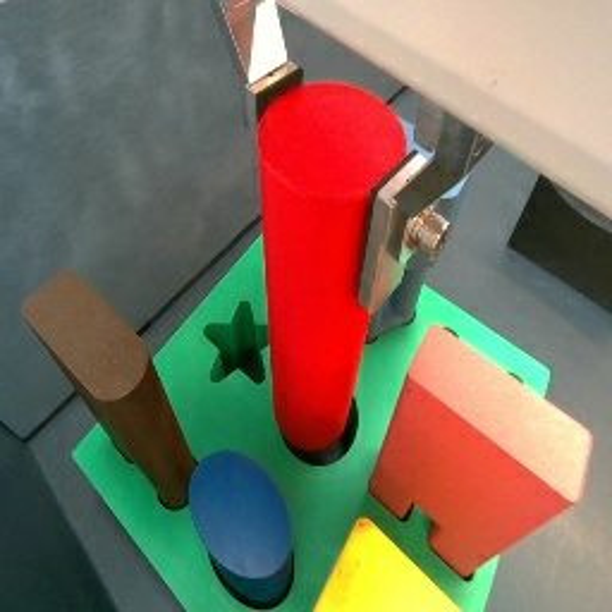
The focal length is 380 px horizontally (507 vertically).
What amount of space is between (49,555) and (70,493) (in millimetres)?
52

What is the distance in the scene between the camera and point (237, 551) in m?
0.16

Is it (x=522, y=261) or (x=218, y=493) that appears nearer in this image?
(x=218, y=493)

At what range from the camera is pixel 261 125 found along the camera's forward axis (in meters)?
0.13

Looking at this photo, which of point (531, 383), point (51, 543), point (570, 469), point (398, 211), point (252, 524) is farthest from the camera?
point (531, 383)

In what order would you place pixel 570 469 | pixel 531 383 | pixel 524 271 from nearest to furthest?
pixel 570 469 → pixel 531 383 → pixel 524 271

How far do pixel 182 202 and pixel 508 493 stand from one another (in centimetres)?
30.7

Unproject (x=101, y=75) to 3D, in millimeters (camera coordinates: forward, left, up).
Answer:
(310, 165, 147)

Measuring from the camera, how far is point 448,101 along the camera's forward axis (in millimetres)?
71

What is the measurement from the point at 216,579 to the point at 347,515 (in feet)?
0.25

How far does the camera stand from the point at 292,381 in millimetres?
183

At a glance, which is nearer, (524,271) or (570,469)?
(570,469)

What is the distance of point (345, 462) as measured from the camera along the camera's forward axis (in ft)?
0.76

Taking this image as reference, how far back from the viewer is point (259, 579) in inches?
6.08

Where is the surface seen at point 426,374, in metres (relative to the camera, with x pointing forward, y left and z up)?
(0.145, -0.050, -0.019)

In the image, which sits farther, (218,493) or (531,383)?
(531,383)

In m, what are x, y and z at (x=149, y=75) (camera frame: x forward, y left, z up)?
(0.332, 0.133, 0.157)

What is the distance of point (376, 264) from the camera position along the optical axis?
0.389ft

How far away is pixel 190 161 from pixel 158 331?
123mm

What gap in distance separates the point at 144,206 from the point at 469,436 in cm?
29.5

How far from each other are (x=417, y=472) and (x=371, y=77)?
1.394 feet

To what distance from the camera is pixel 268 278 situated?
0.16 m

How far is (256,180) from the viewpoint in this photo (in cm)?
39.3
